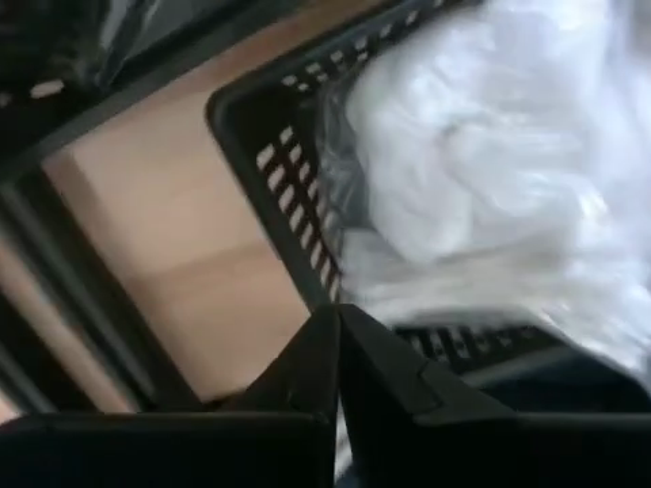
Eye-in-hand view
[request] What's the camera's distance to the surface at column 629, row 327?
[reply] ~14.3 cm.
[request] In this image, which is closer: the surface at column 114, row 403 or the surface at column 585, row 236?
[reply] The surface at column 585, row 236.
[request] Tell me the distance from the viewpoint to the surface at column 313, row 331.
[reply] ~8.7 cm.
[request] How far away from the viewer does the surface at column 91, row 248 sit?
[reply] ~18.5 cm.
[request] I want to know how far the surface at column 82, row 149 is from the camera.
[reply] ~17.0 cm.
